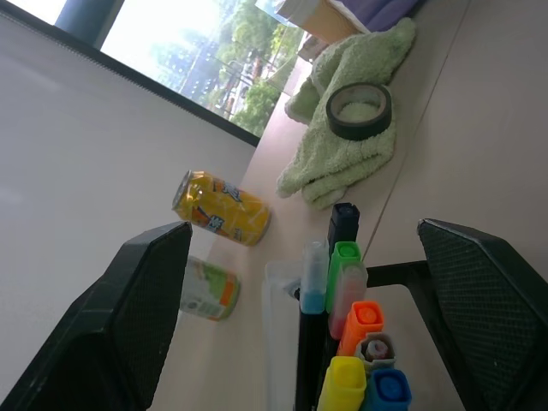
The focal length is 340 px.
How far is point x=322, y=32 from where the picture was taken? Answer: 378 millimetres
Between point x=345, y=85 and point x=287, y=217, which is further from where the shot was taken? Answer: point x=287, y=217
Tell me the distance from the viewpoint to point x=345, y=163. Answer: 270 millimetres
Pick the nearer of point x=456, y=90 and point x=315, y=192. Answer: point x=456, y=90
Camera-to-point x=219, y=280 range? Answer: 366 millimetres
